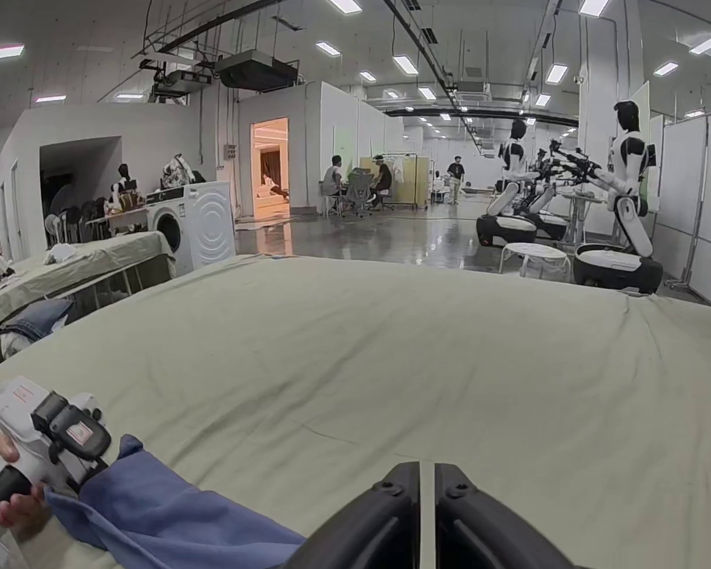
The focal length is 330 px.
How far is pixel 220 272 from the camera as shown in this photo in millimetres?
1144

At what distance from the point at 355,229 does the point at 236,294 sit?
4.652 m

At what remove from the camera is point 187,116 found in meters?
6.792

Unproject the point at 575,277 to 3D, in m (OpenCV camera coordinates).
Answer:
(1.741, -0.099, 2.252)

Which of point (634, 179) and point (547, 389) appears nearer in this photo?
point (547, 389)

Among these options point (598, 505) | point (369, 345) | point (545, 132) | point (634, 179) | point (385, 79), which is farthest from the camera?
point (385, 79)

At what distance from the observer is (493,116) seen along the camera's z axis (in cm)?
677.6

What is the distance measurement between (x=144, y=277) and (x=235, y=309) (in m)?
1.737

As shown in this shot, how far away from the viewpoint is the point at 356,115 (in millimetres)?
7870

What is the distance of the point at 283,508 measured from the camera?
10.07 inches

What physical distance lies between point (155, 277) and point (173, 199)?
830 millimetres

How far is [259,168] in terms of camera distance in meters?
7.871

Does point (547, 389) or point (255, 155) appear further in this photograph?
point (255, 155)

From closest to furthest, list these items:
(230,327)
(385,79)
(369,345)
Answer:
(369,345)
(230,327)
(385,79)

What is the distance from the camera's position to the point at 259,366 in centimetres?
50.7

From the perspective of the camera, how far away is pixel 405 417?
0.370m

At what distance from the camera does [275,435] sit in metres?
0.354

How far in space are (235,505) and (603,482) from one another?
36.4 centimetres

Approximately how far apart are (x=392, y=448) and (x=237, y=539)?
0.184 meters

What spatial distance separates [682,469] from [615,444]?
0.094 m

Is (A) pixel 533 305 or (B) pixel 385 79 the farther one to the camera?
(B) pixel 385 79

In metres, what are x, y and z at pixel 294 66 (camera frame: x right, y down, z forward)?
(-1.667, -5.186, 6.885)

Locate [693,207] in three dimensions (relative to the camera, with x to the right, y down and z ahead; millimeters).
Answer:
(3205, -926, 2023)
